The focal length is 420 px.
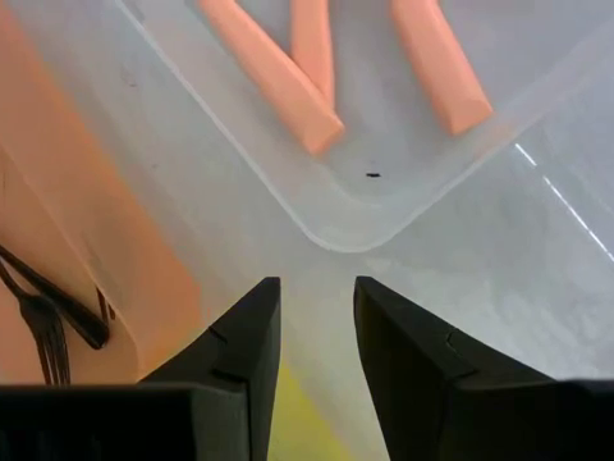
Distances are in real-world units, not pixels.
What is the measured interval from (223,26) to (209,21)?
1.4cm

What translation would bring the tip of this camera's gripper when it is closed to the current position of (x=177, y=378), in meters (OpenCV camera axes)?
(-0.024, 0.003, -0.052)

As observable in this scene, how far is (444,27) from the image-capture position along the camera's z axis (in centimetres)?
17.0

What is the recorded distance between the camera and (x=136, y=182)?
227mm

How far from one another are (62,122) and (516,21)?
0.777 feet

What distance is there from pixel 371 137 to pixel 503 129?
0.179ft

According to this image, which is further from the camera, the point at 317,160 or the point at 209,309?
the point at 209,309

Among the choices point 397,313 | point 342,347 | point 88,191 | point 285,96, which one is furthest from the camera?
point 88,191

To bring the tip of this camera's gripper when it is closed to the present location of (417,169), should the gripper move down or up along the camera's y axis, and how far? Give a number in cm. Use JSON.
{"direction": "up", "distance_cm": 4.5}

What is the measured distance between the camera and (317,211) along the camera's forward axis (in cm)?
20.3

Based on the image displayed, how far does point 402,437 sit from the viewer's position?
79 mm

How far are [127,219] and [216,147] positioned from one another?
0.07 m

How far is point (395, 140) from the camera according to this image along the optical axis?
0.619 feet

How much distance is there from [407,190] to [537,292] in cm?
7.1

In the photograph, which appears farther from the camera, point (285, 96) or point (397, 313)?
point (285, 96)

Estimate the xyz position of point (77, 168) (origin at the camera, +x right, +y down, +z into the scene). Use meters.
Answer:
(-0.134, -0.036, 0.236)

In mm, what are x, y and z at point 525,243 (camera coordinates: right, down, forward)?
(93, 6, 182)

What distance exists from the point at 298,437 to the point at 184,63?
203mm

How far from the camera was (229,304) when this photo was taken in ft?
0.73

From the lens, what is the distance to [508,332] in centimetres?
18.8

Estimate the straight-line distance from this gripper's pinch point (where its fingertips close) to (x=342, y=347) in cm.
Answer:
10.7

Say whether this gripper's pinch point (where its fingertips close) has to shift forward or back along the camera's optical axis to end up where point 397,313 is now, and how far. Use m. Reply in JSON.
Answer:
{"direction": "back", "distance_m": 0.025}

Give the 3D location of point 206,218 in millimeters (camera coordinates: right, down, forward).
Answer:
(-53, -6, 219)

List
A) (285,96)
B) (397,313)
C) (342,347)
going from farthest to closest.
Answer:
(342,347) → (285,96) → (397,313)

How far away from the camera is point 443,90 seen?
17.4 centimetres

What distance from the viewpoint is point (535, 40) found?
170 millimetres

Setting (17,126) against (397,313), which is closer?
(397,313)
